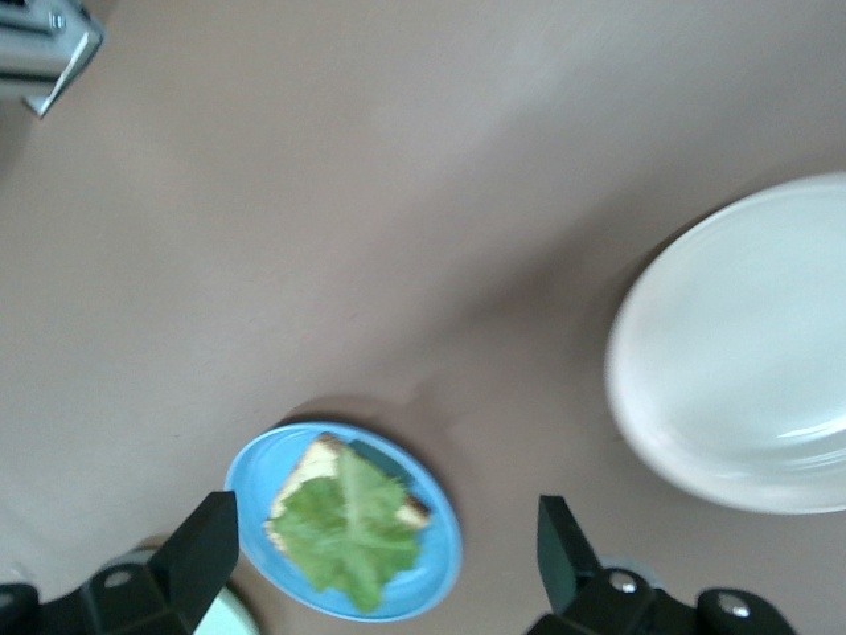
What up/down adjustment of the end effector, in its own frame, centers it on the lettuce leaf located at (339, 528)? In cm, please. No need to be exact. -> Down: 13 centimeters.
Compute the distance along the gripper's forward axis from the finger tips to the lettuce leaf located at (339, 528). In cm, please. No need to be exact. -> 22 centimeters.
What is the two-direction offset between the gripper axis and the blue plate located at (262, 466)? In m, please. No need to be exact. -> Left: 0.12 meters; down: 0.09 meters.
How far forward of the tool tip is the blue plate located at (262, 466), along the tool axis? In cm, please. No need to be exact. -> 25 centimeters.
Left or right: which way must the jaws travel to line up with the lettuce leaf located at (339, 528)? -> Left.
